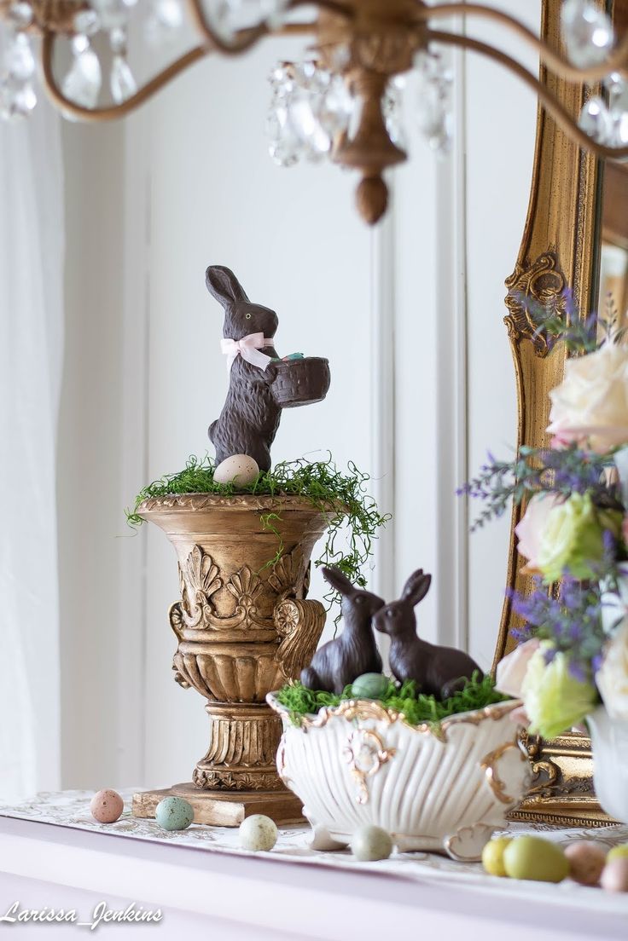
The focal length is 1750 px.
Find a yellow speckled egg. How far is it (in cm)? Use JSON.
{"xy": [535, 859], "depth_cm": 128.3}
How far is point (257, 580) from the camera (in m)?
1.59
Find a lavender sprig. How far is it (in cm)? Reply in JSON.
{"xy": [538, 479], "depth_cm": 138.2}
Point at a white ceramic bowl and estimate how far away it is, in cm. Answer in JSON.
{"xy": [404, 775], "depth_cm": 136.7}
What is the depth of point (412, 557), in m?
1.92
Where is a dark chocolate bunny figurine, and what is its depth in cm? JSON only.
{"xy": [256, 376], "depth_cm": 164.5}
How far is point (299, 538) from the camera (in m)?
1.61
